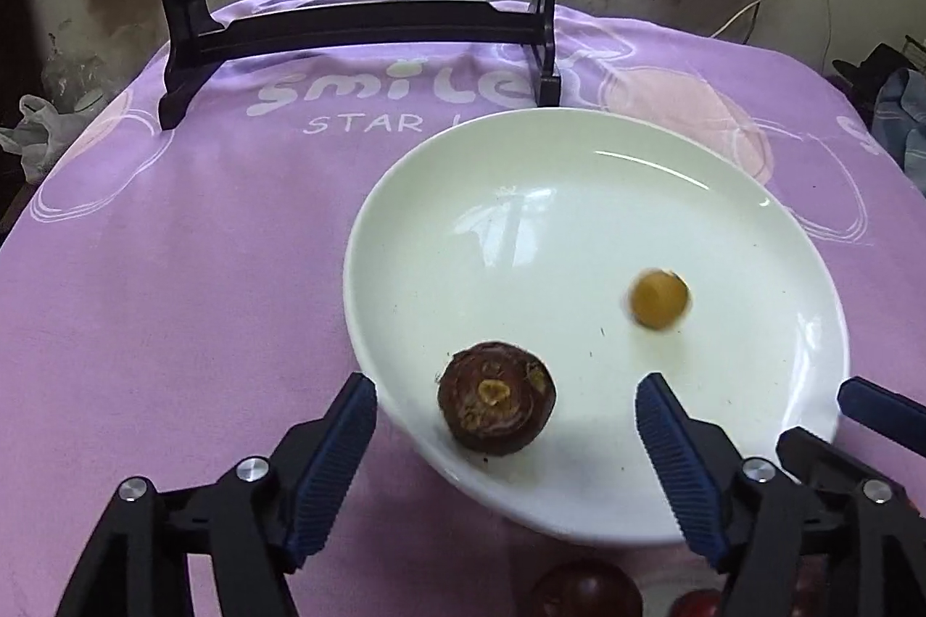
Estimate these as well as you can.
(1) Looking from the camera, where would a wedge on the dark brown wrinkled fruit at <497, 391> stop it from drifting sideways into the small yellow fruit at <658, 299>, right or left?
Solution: right
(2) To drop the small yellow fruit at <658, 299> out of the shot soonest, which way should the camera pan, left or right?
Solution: left
